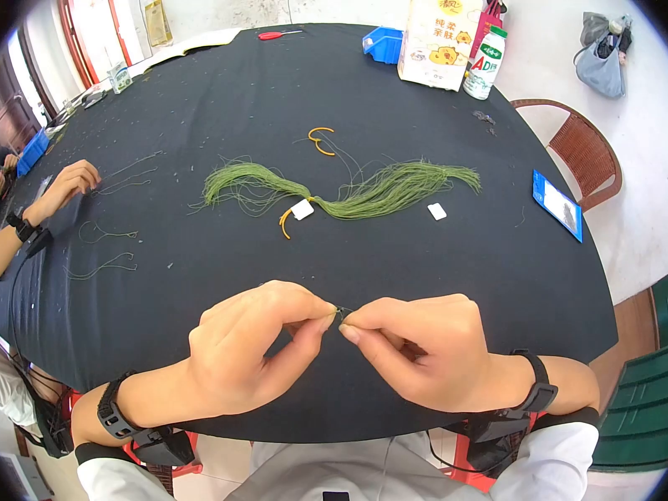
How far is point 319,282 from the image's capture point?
0.242 m

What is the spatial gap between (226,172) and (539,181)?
50.0 centimetres

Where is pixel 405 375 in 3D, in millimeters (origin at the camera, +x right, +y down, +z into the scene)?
(39, 68, 126)

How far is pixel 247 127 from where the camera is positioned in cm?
34.4

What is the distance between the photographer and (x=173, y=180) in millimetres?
287

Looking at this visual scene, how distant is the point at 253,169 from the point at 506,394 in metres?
0.344

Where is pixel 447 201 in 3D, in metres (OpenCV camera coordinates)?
(0.144, -0.063, 0.299)

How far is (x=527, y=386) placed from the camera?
0.453 ft

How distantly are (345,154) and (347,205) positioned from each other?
0.084 m

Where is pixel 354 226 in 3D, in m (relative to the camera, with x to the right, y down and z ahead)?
(0.021, -0.025, 0.272)

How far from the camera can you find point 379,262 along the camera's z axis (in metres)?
0.255

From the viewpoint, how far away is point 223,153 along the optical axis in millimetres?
312

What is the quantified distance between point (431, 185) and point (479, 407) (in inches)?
10.40

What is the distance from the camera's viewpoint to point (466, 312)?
4.76 inches

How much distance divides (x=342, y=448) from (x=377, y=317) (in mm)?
292

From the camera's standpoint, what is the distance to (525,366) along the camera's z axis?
148 mm

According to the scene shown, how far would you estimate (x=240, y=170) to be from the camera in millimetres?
297
